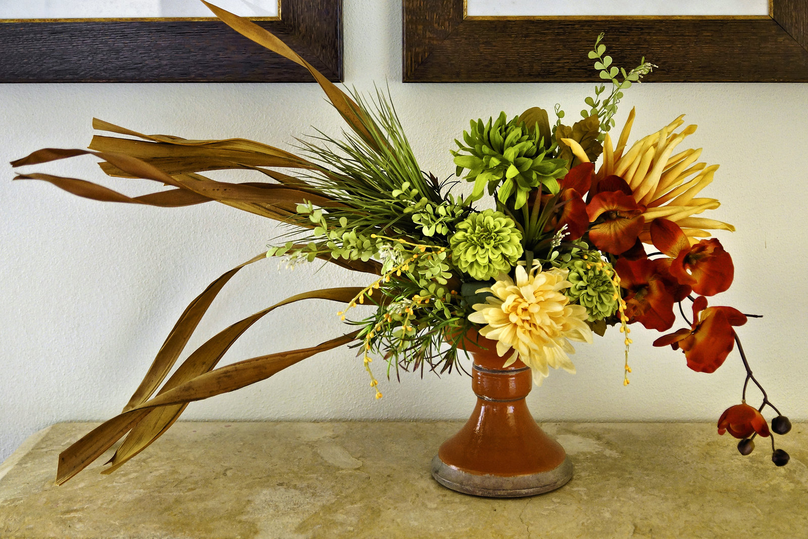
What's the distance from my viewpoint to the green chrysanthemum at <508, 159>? 77.5 centimetres
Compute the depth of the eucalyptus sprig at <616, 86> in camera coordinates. 87.3 centimetres
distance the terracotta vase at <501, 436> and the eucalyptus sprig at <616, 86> 45.3 centimetres
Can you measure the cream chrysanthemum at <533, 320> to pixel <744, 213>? 61.0 centimetres
